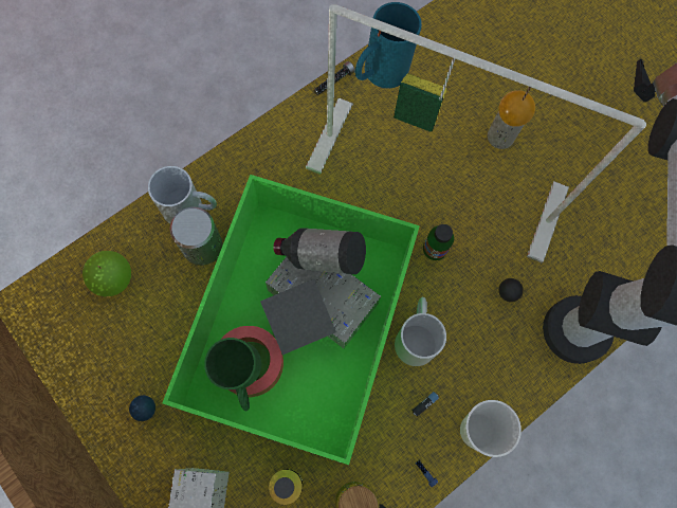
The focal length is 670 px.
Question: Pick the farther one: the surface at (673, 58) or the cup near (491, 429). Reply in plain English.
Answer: The surface at (673, 58) is more distant.

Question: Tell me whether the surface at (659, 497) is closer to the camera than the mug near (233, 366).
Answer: Nope.

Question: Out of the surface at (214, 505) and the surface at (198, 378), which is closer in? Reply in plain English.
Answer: The closer one is the surface at (214, 505).

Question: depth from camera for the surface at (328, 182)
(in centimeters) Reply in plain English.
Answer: I'd say 127.6 centimeters.

